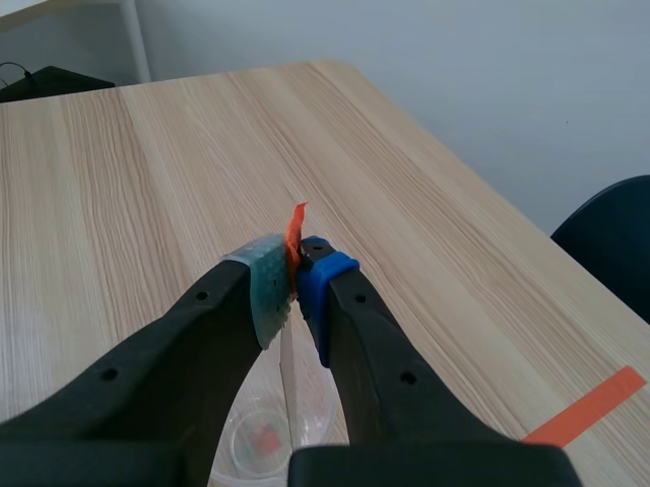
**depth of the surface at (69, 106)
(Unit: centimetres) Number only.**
55.6

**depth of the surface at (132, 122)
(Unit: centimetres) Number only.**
54.7

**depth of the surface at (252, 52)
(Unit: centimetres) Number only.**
101.8

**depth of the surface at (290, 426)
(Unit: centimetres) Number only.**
30.7

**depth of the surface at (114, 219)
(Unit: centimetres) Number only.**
42.7

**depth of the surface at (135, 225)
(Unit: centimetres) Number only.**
42.5

